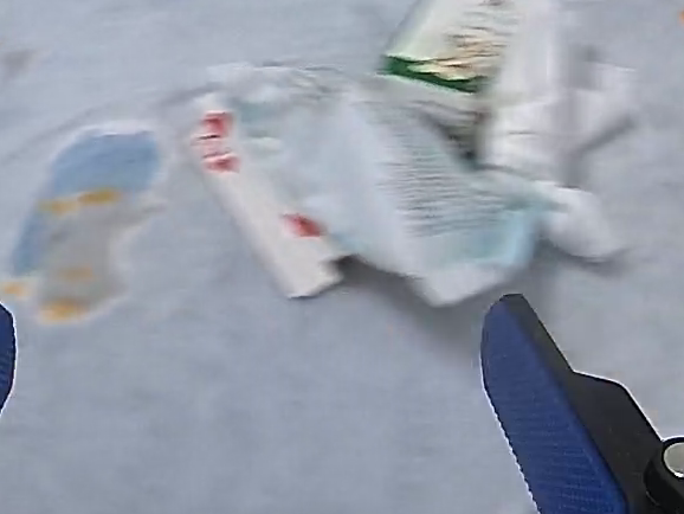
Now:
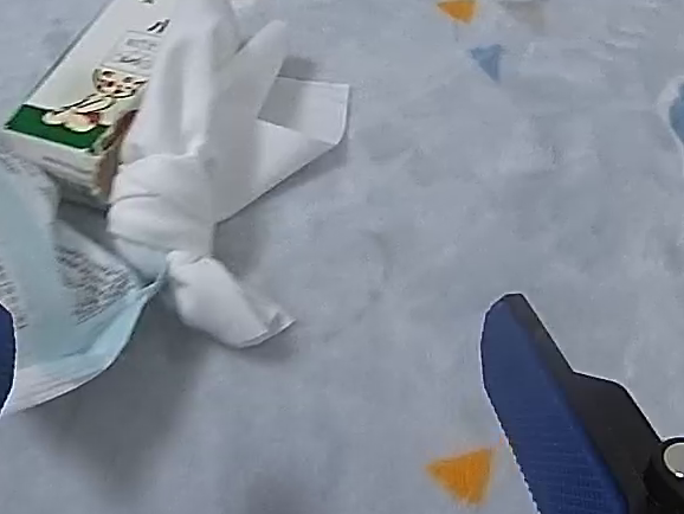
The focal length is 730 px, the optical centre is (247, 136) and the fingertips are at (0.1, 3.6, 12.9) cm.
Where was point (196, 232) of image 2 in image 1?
[557, 168]
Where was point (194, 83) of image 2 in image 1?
[550, 48]
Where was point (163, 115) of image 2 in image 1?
[529, 71]
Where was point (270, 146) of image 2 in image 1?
[591, 109]
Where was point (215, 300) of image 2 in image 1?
[584, 220]
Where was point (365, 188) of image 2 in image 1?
[654, 149]
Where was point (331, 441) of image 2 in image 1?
[665, 337]
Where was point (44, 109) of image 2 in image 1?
[408, 60]
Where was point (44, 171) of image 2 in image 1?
[418, 110]
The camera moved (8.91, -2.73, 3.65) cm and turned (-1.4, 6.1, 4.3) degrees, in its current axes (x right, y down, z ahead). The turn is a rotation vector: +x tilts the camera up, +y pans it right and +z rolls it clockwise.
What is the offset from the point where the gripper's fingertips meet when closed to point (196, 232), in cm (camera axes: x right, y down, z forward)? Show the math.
Same point in image 1: (557, 168)
Lens distortion: too large to triangulate
Estimated depth ≈ 19.1 cm
Right of the camera = (x − centre x) × depth ÷ focal length = (196 − 247) × 19.1 ÷ 730 = -1.3 cm
Down from the camera = (y − centre y) × depth ÷ focal length = (232 − 136) × 19.1 ÷ 730 = 2.5 cm
From the fingertips = (right, down, depth) − fingertips = (-1.3, 2.5, 19.1) − (0.1, 3.6, 12.9) = (-1.4, -1.1, 6.2) cm
Between the fingers? no
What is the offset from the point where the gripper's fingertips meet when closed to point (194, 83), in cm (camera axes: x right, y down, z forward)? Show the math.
Same point in image 1: (550, 48)
Lens distortion: too large to triangulate
Estimated depth ≈ 20.5 cm
Right of the camera = (x − centre x) × depth ÷ focal length = (194 − 247) × 20.5 ÷ 730 = -1.5 cm
Down from the camera = (y − centre y) × depth ÷ focal length = (83 − 136) × 20.5 ÷ 730 = -1.5 cm
From the fingertips = (right, down, depth) − fingertips = (-1.5, -1.5, 20.5) − (0.1, 3.6, 12.9) = (-1.6, -5.1, 7.6) cm
Between the fingers? no
